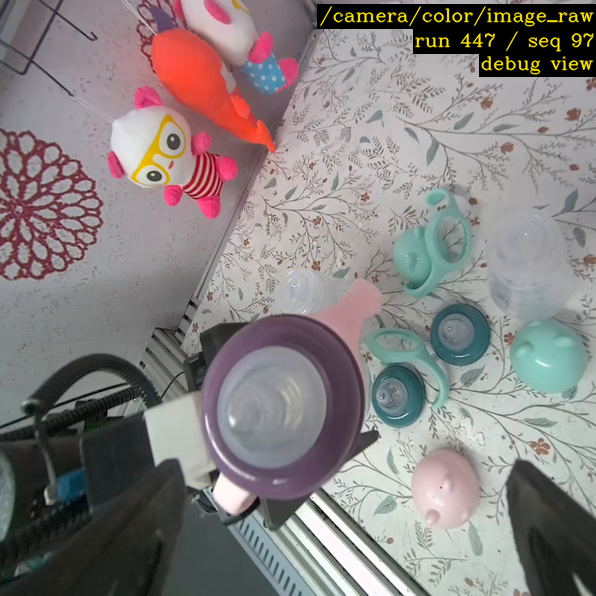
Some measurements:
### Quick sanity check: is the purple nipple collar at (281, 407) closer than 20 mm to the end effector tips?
no

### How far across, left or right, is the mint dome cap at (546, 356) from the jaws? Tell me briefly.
Roughly 182 mm to the right for the mint dome cap at (546, 356).

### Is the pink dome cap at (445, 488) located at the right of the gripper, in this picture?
yes

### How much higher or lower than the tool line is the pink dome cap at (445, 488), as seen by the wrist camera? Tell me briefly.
A correction of 214 mm down.

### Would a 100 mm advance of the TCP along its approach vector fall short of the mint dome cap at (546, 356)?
yes

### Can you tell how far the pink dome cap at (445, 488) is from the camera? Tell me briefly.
I'd say 322 mm.

